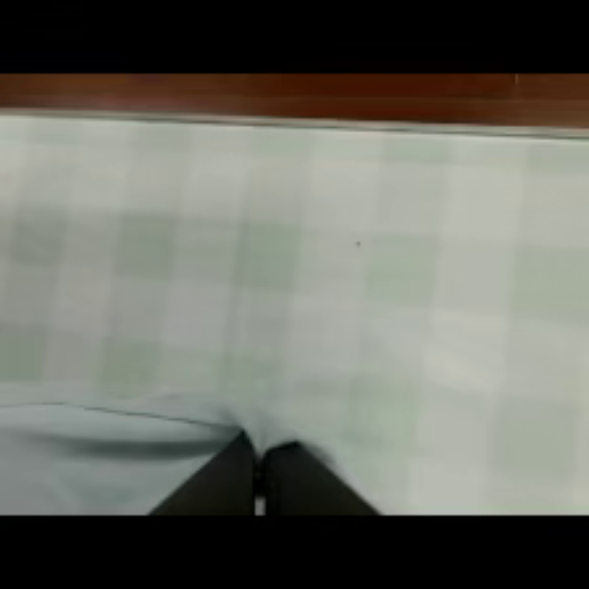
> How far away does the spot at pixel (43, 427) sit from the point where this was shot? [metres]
Roughly 0.377 metres
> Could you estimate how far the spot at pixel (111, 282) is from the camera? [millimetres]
Roughly 374 millimetres
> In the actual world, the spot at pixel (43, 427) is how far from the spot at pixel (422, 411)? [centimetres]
Roughly 22.9 centimetres
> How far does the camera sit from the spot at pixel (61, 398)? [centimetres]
Roughly 37.6 centimetres
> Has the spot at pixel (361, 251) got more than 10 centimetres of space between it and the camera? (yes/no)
Yes
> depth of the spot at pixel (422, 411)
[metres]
Roughly 0.323 metres
